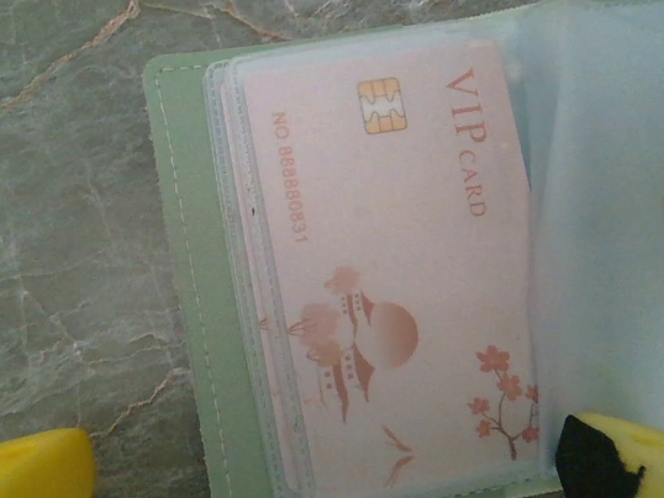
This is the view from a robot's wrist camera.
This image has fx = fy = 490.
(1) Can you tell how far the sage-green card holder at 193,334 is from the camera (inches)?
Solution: It's roughly 4.0 inches from the lens.
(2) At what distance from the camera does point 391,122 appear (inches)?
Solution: 3.9 inches from the camera.
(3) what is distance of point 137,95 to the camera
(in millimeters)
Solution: That's 112 millimeters.
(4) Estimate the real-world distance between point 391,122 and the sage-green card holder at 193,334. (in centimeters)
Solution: About 6.1 centimeters.
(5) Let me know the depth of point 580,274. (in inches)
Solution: Point 580,274 sits about 3.9 inches away.
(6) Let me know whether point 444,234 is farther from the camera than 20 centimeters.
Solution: no
